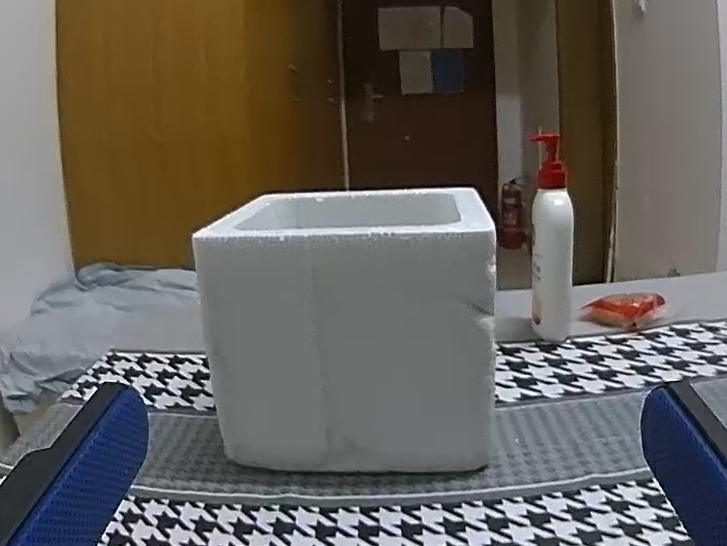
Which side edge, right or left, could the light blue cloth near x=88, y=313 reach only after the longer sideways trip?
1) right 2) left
1
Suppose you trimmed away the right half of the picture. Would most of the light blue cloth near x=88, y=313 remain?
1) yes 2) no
1
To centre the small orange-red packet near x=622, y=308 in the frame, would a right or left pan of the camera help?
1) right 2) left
1
